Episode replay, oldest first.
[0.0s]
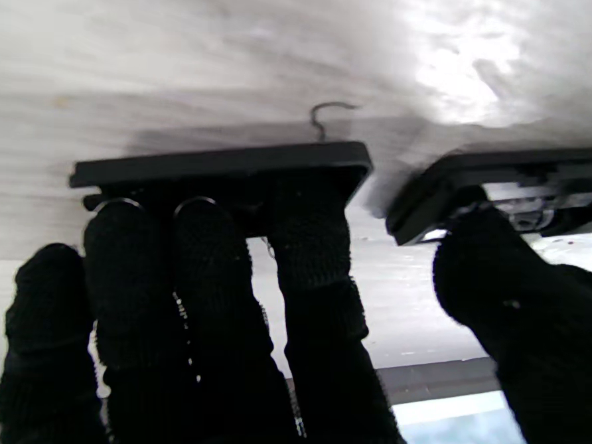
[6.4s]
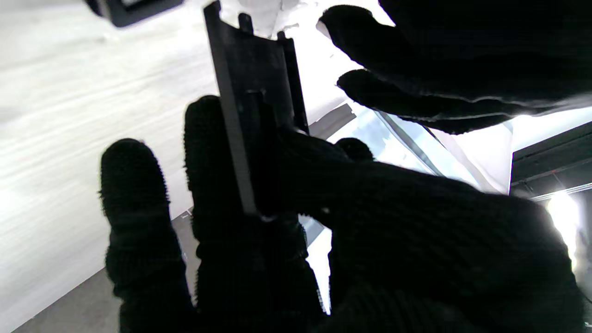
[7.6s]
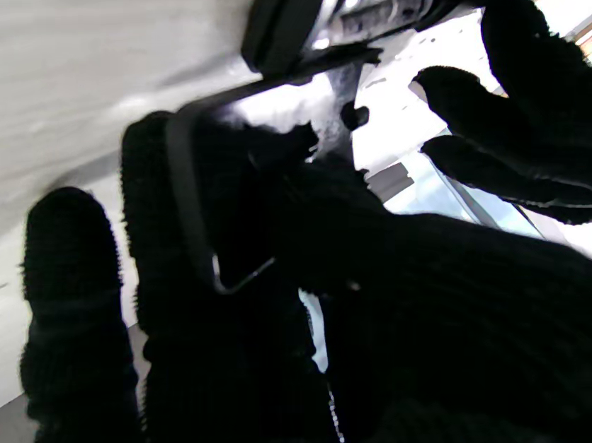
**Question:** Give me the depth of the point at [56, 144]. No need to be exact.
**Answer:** In this image, the depth of the point at [56, 144] is roughly 3 inches.

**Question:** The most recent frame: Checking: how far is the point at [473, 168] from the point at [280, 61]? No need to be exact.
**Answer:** The actual distance between the point at [473, 168] and the point at [280, 61] is close to 5 inches.

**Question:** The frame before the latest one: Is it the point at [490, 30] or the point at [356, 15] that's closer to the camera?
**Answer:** Of the point at [490, 30] and the point at [356, 15], the one in front from the camera's view is the point at [490, 30].

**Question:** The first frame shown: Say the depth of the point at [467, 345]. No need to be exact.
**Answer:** The distance from the camera to the point at [467, 345] is 18 inches.

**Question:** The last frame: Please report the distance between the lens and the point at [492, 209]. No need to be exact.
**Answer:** The photo places the point at [492, 209] at a depth of 36 inches.

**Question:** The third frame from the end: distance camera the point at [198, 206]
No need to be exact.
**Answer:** Along the camera's viewing axis, the point at [198, 206] is 2 inches out.

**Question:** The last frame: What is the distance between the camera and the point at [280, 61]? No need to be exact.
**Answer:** The camera sees the point at [280, 61] at a depth of 3 inches.

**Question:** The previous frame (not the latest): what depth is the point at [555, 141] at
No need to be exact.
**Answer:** From the lens, the point at [555, 141] is about 133 inches away.

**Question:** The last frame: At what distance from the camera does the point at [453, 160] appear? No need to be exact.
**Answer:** The z-distance from the camera to the point at [453, 160] is 7 inches.

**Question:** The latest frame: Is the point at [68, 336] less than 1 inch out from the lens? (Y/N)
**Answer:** N

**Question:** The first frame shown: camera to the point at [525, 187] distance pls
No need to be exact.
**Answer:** The estimated depth of the point at [525, 187] from the camera is 4 inches.

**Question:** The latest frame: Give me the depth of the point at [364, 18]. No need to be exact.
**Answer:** The point at [364, 18] lies at roughly 3 inches from the camera.

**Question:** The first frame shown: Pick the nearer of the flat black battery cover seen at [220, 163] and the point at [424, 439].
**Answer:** Between the flat black battery cover seen at [220, 163] and the point at [424, 439], the lens is nearest to the flat black battery cover seen at [220, 163].

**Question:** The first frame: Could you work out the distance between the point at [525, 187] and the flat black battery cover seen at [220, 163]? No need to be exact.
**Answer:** The actual distance between the point at [525, 187] and the flat black battery cover seen at [220, 163] is close to 3 inches.

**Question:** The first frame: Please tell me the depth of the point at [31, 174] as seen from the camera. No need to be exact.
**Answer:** The point at [31, 174] is at a depth of 3 inches.

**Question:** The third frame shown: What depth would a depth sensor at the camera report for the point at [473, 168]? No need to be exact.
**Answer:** The z-distance from the camera to the point at [473, 168] is 7 inches.

